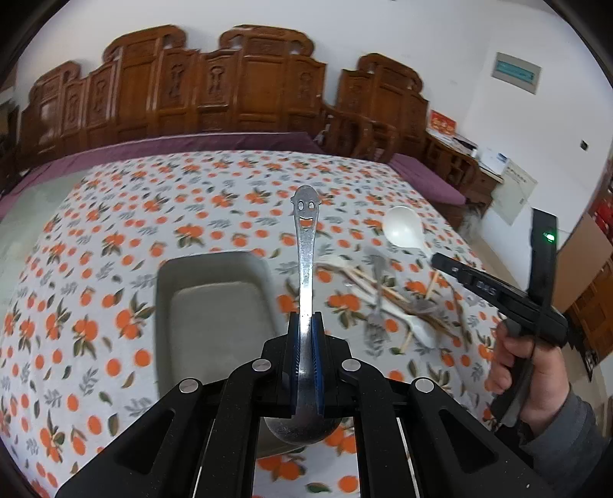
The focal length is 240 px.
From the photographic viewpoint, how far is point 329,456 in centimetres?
16.8

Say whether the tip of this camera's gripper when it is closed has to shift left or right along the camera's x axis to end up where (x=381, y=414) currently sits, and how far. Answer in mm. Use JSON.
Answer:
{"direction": "right", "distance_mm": 22}

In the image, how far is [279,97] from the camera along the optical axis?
3.457 ft

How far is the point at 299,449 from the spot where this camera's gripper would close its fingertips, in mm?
150

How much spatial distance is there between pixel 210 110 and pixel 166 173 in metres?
0.79

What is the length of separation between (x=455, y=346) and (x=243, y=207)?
42.9cm

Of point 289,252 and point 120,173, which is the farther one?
point 120,173

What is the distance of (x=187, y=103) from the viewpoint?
0.91m

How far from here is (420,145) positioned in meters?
1.40

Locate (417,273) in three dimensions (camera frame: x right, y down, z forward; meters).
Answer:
(0.198, 0.022, 0.385)

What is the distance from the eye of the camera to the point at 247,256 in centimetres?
26.2

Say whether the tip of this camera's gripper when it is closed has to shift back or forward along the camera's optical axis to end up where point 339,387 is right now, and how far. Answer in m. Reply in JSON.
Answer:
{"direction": "back", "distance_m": 0.058}

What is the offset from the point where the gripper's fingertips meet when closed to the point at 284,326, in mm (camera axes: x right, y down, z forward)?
(-25, 40, 132)

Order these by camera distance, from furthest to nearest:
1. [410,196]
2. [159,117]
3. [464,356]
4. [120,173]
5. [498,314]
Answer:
[159,117], [410,196], [120,173], [498,314], [464,356]

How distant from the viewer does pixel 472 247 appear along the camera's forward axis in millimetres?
1610

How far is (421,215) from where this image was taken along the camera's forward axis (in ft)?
1.81

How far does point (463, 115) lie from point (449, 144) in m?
0.58

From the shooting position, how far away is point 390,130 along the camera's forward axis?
2.597ft

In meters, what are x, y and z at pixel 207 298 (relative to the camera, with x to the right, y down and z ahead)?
(-0.119, 0.046, 0.264)

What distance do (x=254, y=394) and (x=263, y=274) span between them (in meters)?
0.20

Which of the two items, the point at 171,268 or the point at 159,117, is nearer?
the point at 171,268

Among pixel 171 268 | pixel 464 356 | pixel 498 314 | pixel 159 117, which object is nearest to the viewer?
pixel 171 268

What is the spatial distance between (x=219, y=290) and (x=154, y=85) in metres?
1.28

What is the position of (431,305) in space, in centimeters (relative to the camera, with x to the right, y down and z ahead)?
(20.1, 7.2, 33.3)

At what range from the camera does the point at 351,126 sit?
0.84m

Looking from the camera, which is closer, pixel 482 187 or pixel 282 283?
pixel 282 283

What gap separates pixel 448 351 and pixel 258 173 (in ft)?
1.72
